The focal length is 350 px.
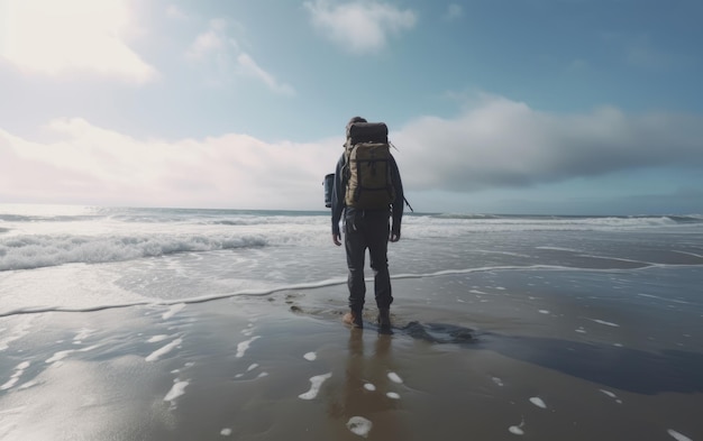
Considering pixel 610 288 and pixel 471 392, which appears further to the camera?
pixel 610 288

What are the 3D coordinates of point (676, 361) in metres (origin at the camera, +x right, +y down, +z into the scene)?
(2.83, 1.23, 3.06)

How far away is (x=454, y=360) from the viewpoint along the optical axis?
10.1 ft

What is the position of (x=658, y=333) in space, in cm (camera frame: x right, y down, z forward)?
(335, 124, 383)

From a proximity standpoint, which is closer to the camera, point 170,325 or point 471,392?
point 471,392

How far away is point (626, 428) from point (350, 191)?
2900 mm

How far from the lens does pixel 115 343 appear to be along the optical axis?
3479 mm

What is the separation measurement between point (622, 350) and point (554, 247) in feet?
38.3

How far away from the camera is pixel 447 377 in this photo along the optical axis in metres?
2.74

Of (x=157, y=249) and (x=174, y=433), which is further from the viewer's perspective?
(x=157, y=249)

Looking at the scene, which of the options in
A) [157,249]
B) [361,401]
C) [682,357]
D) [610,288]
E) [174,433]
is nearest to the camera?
[174,433]

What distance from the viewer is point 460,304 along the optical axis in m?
5.19

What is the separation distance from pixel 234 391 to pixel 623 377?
298cm

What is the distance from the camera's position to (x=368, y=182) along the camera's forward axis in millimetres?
3791

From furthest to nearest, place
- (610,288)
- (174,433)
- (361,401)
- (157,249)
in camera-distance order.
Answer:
(157,249) > (610,288) > (361,401) > (174,433)

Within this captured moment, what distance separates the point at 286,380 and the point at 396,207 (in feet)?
7.32

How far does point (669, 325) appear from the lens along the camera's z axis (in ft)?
13.5

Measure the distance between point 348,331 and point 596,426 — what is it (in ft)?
7.64

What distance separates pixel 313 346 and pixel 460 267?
5993 mm

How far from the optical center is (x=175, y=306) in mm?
4922

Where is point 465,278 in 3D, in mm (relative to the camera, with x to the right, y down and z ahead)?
(2341, 1200, 7207)

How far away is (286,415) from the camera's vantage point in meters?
2.20

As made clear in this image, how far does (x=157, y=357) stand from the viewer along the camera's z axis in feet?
10.4
